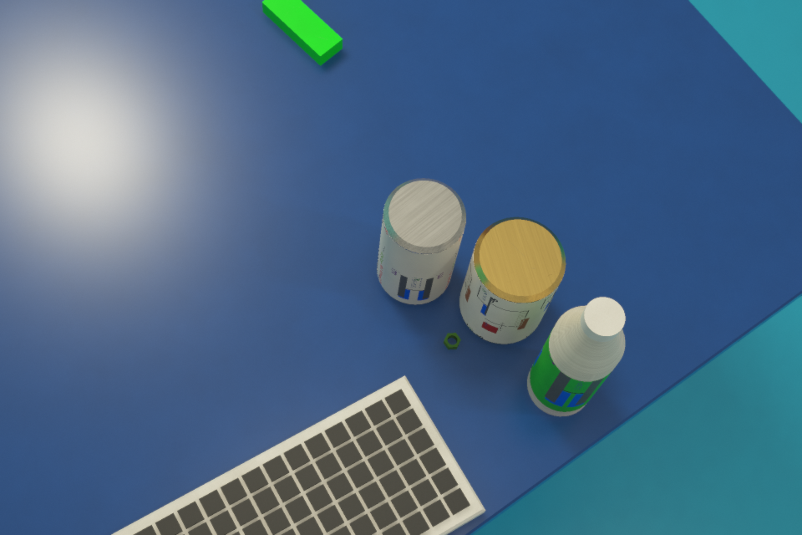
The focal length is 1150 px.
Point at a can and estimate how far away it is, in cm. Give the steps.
Position in the image: (419, 240)
Endpoints: (381, 231), (458, 251)
Size in pixels = sqrt((458 - 381)^2 + (251 - 231)^2) = 80 px
Physical size ≈ 6.4 cm
Distance = focal length * physical size / size in pixels = 1150 * 6.4 / 80 = 92.0 cm
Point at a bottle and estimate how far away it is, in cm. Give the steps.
Position in the image: (577, 357)
Endpoints: (550, 335), (608, 376)
Size in pixels = sqrt((608 - 550)^2 + (376 - 335)^2) = 71 px
Physical size ≈ 5.3 cm
Distance = focal length * physical size / size in pixels = 1150 * 5.3 / 71 = 85.8 cm
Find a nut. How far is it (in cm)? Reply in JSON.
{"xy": [455, 338], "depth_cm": 99.8}
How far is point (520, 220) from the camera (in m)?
0.927
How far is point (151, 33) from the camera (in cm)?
110.0
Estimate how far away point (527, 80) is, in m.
1.106
